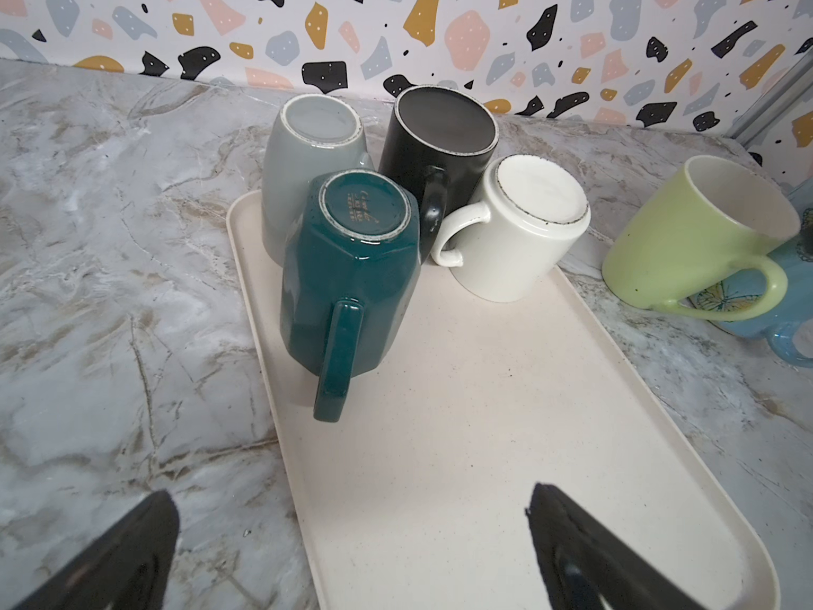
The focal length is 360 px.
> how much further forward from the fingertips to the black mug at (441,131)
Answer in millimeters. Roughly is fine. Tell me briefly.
Roughly 205 millimeters ahead of the tips.
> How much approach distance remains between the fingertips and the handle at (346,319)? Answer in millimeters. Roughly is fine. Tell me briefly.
Approximately 92 millimeters.
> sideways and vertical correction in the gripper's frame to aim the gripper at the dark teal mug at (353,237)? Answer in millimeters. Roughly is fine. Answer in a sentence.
In the tool frame, pointing the fingers straight at the dark teal mug at (353,237) calls for a shift of 1 millimeter to the left and 40 millimeters up.
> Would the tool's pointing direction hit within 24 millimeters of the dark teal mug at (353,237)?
No
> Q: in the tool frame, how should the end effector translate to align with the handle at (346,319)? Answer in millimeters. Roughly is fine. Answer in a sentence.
I'd say 5 millimeters to the left and 2 millimeters up.
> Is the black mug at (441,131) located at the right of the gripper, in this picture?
Yes
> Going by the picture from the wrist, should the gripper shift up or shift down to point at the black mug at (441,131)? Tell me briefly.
Up, toward the black mug at (441,131).
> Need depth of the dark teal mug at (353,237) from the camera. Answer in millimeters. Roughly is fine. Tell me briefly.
Somewhere near 162 millimeters.
